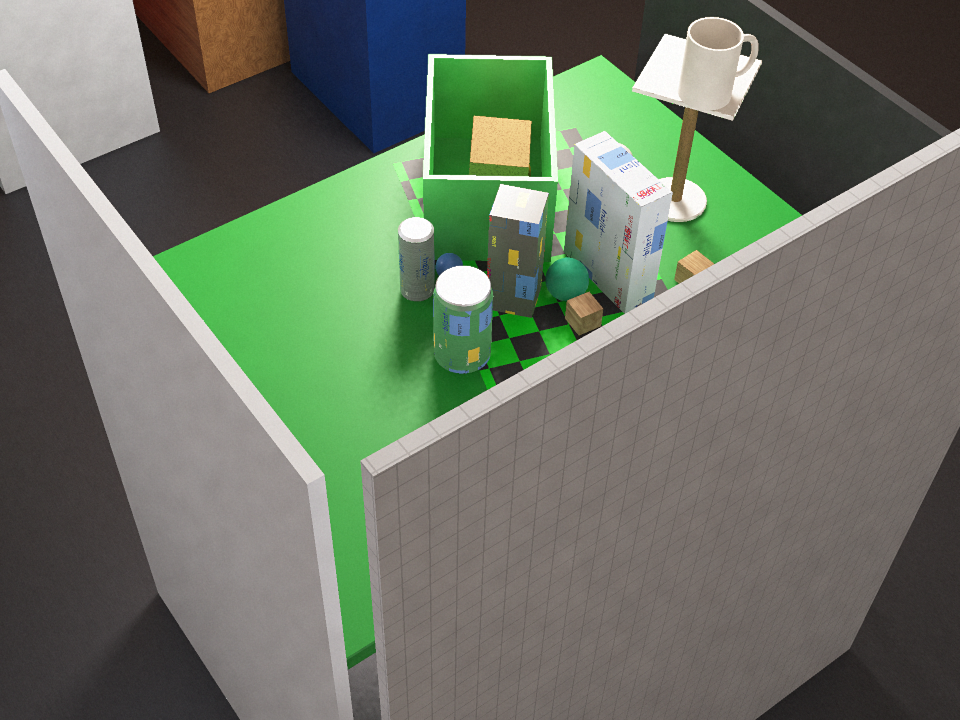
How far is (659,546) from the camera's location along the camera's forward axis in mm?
1618

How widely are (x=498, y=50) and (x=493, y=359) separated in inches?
85.39

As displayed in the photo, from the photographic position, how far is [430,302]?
6.605 ft

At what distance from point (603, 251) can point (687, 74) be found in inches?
11.25

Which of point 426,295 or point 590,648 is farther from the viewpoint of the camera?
point 426,295

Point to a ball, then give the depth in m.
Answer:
(567, 279), 1.971 m

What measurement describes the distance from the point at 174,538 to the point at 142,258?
0.81m

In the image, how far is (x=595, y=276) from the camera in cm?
203.3

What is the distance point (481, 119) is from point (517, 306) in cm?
32.5

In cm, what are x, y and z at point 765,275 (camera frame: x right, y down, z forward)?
(28.4, -8.4, 130.7)

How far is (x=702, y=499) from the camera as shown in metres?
1.60

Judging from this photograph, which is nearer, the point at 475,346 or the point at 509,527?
the point at 509,527

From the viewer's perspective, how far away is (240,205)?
11.321 ft

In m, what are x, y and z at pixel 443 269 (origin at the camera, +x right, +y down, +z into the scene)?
(-0.056, -0.139, 2.014)

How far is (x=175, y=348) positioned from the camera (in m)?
1.51

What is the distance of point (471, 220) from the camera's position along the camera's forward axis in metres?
2.01

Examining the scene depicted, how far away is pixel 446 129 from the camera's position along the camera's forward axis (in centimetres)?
224.4

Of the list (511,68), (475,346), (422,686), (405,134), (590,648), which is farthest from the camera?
(405,134)
